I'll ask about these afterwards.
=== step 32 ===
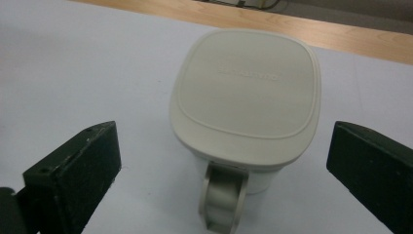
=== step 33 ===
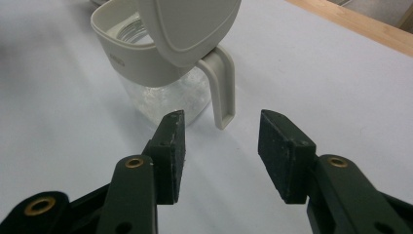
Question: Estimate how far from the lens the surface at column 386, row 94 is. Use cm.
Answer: Roughly 22.4 centimeters

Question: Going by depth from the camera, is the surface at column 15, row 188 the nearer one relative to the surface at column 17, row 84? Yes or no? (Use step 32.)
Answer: Yes

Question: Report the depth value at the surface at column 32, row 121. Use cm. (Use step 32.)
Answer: Roughly 24.6 centimeters

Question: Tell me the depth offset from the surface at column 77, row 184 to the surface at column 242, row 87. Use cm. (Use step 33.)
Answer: Roughly 5.6 centimeters

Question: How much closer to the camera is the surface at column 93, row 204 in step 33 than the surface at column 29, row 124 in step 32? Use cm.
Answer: 18.0 centimeters

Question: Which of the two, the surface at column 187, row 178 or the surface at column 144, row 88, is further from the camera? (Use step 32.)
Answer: The surface at column 144, row 88

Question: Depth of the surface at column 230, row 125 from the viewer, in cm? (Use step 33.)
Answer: Roughly 21.3 centimeters

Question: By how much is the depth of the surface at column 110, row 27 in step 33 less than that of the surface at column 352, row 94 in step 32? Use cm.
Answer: 6.5 centimeters

